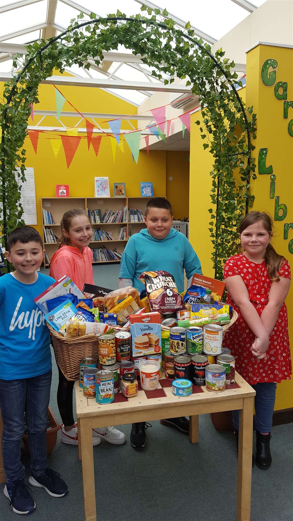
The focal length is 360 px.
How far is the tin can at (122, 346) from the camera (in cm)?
138.1
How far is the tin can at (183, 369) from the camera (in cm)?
136.0
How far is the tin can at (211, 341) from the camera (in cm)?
139.2
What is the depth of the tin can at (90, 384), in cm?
130.4
